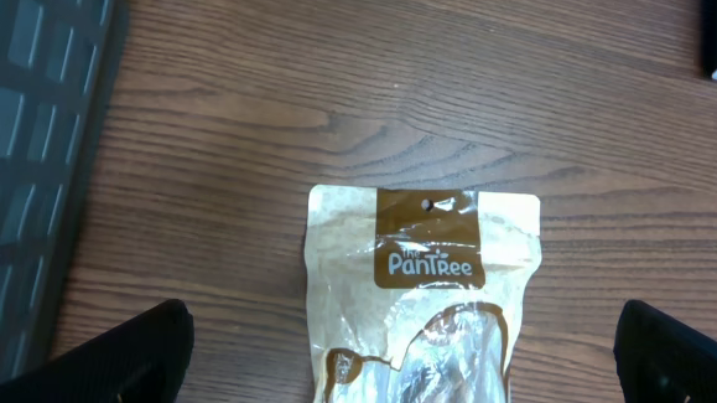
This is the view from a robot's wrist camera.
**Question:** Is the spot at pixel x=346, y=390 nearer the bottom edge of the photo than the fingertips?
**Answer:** Yes.

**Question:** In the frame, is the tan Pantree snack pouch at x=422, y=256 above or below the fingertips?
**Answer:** Above.

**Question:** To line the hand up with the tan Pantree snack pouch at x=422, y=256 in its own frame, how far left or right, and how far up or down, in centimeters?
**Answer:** 1.6 centimetres right and 8.1 centimetres down.

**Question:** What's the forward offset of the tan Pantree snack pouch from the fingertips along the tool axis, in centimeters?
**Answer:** ~13.5 centimetres.

